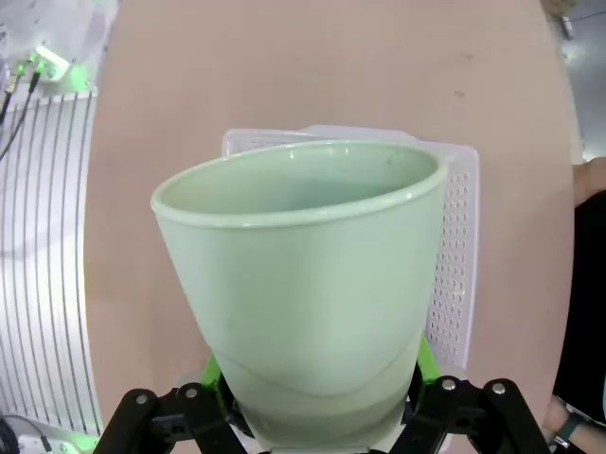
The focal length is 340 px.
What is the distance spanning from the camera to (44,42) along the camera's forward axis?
1.145 feet

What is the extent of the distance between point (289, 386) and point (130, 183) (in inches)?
12.14

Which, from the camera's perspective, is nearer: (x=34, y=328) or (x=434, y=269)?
(x=434, y=269)

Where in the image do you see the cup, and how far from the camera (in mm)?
[303, 284], 65 mm

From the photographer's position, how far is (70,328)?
0.45 metres

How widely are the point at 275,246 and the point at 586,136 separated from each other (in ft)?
6.58

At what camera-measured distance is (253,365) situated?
8.2 cm

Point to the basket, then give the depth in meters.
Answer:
(460, 256), 0.285 meters

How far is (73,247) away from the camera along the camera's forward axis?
1.469 ft

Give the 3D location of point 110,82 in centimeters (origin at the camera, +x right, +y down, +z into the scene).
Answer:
(-21.8, -17.1, 31.6)

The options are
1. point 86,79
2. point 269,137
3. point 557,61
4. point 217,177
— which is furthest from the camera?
point 86,79

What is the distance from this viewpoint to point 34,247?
1.450 ft

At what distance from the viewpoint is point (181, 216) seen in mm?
66

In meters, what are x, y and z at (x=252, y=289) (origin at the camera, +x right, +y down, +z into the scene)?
(-0.010, 0.011, 0.068)

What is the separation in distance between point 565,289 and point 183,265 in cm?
47.1

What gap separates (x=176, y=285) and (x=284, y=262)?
0.954 ft

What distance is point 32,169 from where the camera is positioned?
439mm

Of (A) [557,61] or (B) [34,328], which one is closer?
(A) [557,61]

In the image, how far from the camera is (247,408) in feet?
0.32
